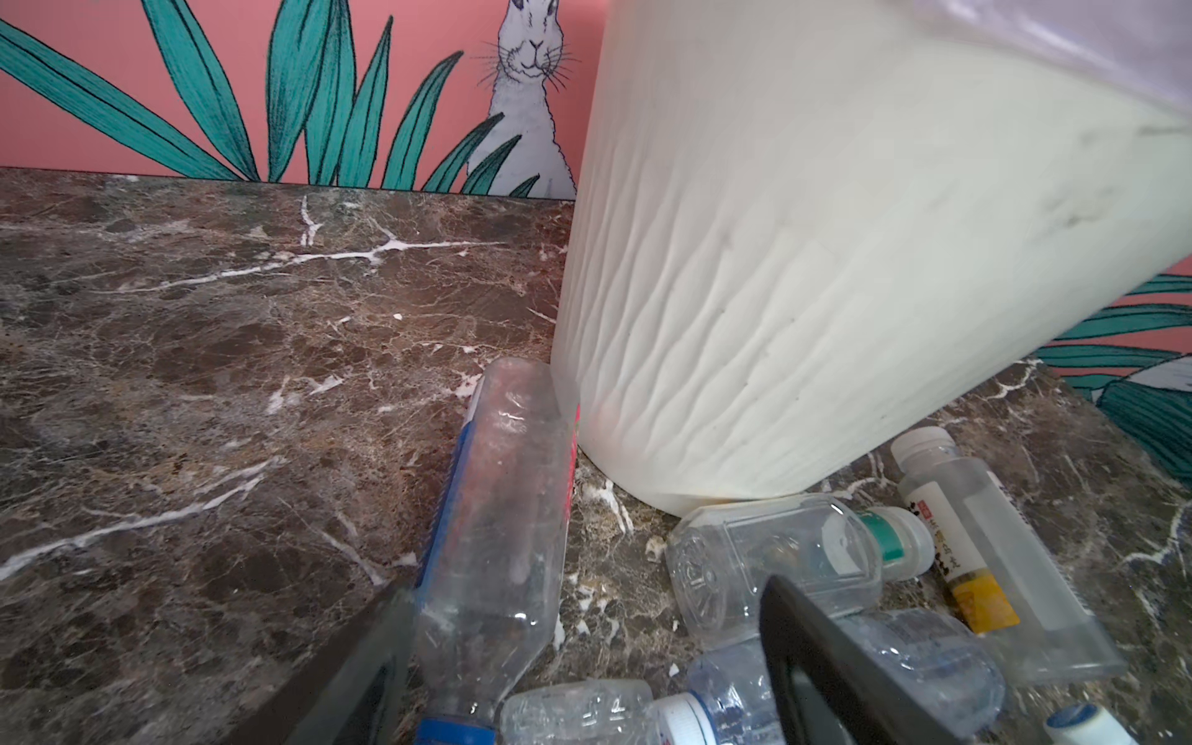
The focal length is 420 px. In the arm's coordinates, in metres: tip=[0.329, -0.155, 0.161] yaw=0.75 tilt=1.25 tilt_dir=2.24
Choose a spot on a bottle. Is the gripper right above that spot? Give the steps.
Bottle: pixel (1045, 637)
Spot straight below the gripper: (515, 688)
Gap right in the image ≈ 0.297 m
Gap up in the image ≈ 0.028 m
Image right, in the arm's axes = (cos(yaw), sin(yaw)) = (cos(0.75), sin(0.75)) = (0.732, 0.682)
Image up, in the arm's axes = (-sin(yaw), cos(yaw)) = (-0.682, 0.732)
Move = gap right × image right + gap up × image up = 0.297 × (0.732, 0.682) + 0.028 × (-0.682, 0.732) = (0.198, 0.223) m
New position = tip + move = (0.329, -0.155) + (0.198, 0.223) = (0.527, 0.068) m
Length of the move = √(0.198² + 0.223²) = 0.298 m
Lined up (within 0.02 m)? 0.298 ≥ 0.02, so no
